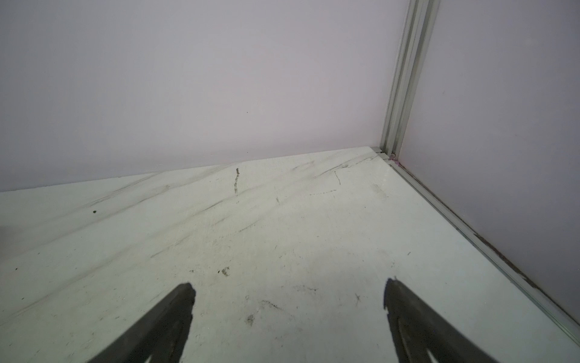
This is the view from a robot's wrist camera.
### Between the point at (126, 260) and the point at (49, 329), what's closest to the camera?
point at (49, 329)

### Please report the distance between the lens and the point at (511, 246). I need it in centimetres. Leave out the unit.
26.0

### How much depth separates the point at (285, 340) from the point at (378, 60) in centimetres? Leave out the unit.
21.2

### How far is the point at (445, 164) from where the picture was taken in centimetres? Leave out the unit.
34.3

